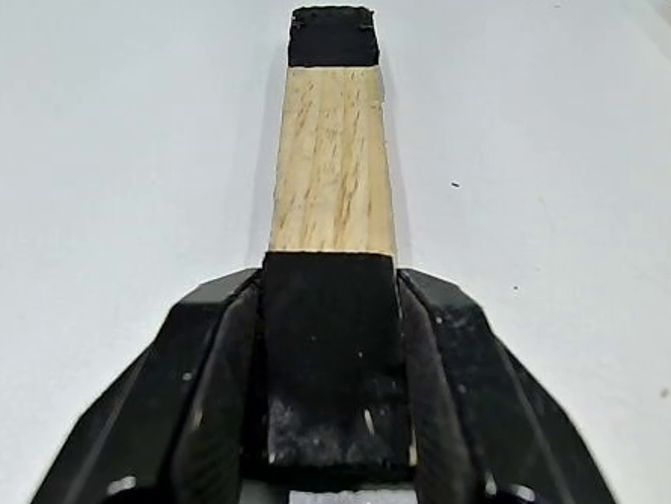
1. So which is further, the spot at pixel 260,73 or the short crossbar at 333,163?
the spot at pixel 260,73
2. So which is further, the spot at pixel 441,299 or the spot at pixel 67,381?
the spot at pixel 67,381
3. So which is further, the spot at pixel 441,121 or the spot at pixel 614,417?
the spot at pixel 441,121
